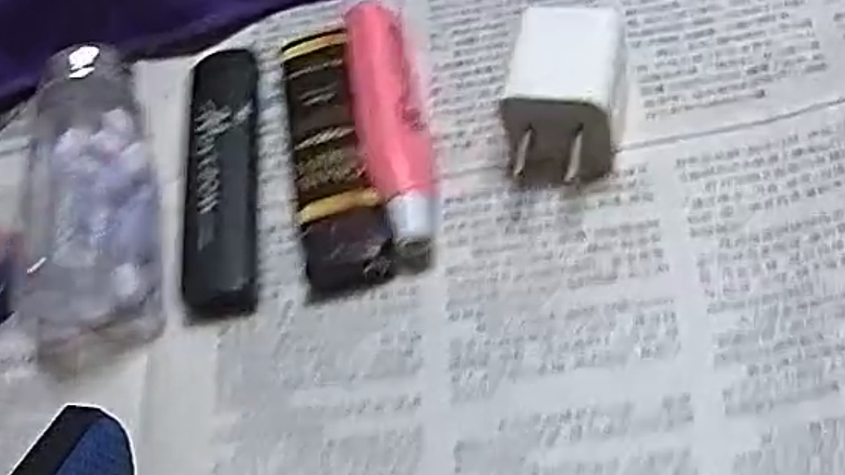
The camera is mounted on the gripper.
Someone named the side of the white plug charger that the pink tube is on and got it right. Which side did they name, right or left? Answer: Left
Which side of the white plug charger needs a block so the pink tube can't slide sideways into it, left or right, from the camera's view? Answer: Left
